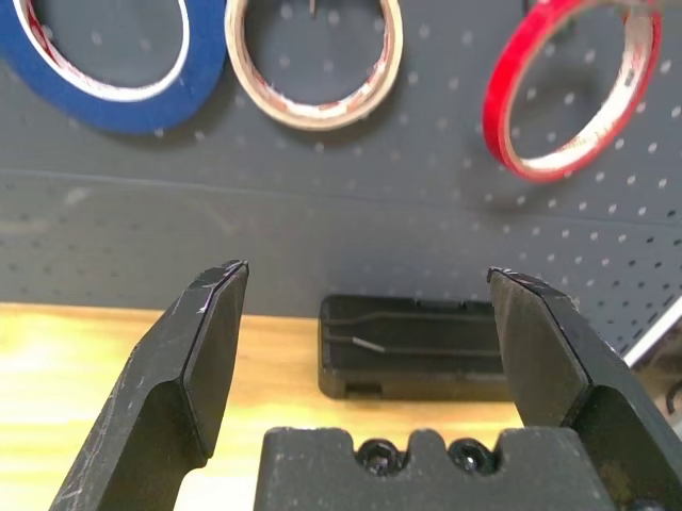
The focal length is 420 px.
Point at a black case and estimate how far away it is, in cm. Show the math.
Position in the image: (387, 348)
Endpoints: (414, 398), (417, 301)
Span in the image = √((417 − 414)² + (398 − 301)²) = 97 px
Actual span ≈ 8.0 cm
Depth = focal length × actual span / span in the image = 420 × 8.0 / 97 = 34.6 cm
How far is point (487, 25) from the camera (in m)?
0.23
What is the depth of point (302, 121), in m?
0.24
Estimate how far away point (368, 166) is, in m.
0.28
